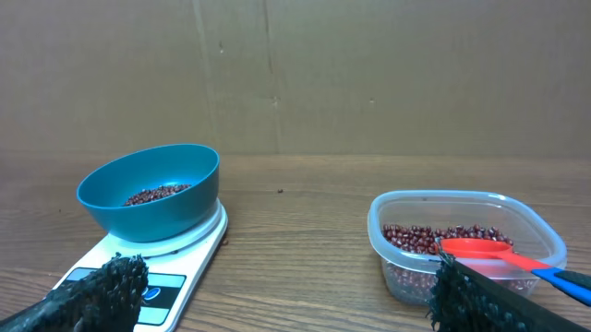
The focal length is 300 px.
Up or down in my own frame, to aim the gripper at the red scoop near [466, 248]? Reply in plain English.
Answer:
In gripper coordinates, pointing straight at the red scoop near [466, 248] requires the gripper to move down.
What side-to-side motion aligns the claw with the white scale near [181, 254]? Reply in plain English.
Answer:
Probably 13.1 cm left.
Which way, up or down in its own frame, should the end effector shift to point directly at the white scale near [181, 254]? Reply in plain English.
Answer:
Move the gripper down.
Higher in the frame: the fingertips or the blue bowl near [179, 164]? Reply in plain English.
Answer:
The blue bowl near [179, 164] is higher in the frame.
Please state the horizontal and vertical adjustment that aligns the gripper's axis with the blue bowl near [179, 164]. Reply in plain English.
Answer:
The gripper should go 17.3 cm left and 11.6 cm down.
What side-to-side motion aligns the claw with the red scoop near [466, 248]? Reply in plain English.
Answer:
Probably 15.3 cm right.
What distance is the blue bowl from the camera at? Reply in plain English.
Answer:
Approximately 45.1 cm.
